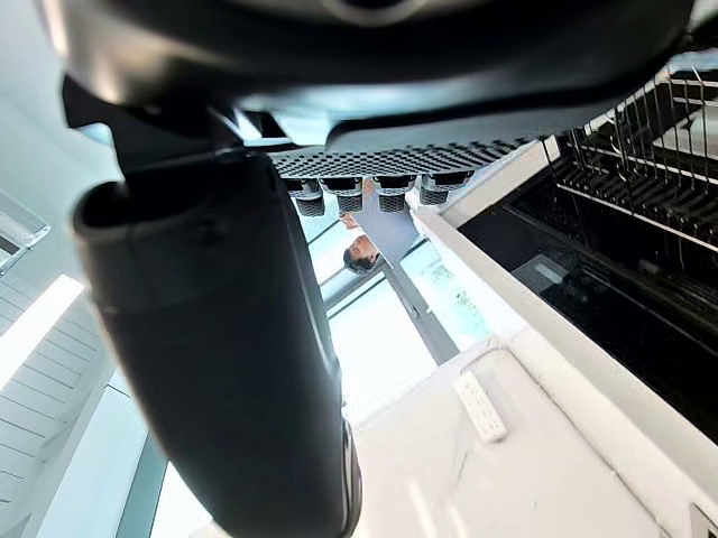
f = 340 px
What depth would a depth sensor at the camera report for the point at [485, 183]? A rough figure will do. Spell it out.
eighty-two centimetres
Depth to the point at [230, 426], please. A rough figure will do. Spell it out.
six centimetres
If you stretched a string from the point at [690, 417] straight to the point at [485, 183], how long would it be? A rough figure will do. Spell it out.
sixty-one centimetres
Depth reading at the point at [503, 411]? A rough figure will do. Spell it out.
ninety-six centimetres
I'd like the distance from the camera to the point at [453, 483]. A rough figure will do. Spell it out.
ninety-one centimetres
What's the depth of the point at [523, 363] in this frame? A rough figure will do. Spell it out.
one hundred centimetres
